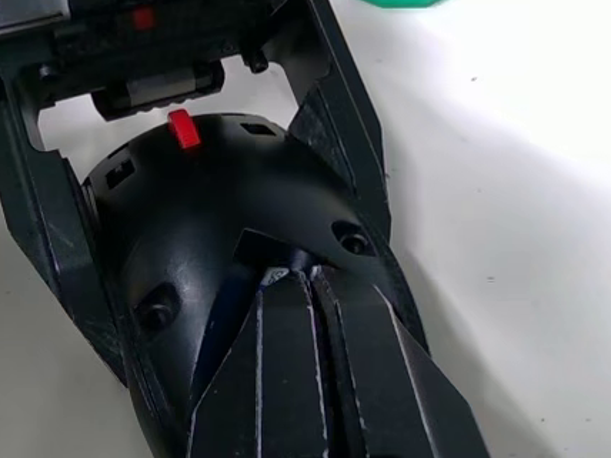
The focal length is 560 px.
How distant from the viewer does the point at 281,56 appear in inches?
6.13

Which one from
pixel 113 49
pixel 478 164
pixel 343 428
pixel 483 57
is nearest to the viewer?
pixel 343 428

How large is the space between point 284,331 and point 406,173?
109mm

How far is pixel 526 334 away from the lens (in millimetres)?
135

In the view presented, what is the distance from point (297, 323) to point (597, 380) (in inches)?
3.39

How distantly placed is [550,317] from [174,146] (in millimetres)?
98

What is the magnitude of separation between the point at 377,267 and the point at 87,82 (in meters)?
0.086

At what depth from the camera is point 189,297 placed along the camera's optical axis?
101 mm

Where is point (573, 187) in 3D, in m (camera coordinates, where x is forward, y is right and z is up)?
(0.172, 0.078, 0.012)

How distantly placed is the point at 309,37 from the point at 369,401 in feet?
0.348

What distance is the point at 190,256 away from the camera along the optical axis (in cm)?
10.6

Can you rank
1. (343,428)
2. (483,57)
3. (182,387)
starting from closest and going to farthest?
(343,428)
(182,387)
(483,57)

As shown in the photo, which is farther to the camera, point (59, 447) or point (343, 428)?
point (59, 447)

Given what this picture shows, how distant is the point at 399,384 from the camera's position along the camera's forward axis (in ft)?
0.215

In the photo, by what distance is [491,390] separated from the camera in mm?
124

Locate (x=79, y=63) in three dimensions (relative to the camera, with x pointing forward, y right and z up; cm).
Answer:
(13.0, -5.4, 3.9)

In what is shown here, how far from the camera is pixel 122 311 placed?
109mm

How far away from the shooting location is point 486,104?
0.657 ft

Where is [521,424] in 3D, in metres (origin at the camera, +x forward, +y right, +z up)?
(0.119, 0.045, -0.041)

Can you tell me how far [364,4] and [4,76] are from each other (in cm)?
17.8

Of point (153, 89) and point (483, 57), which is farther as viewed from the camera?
point (483, 57)

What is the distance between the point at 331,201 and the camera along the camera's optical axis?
12.2 centimetres

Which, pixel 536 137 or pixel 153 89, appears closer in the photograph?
pixel 153 89
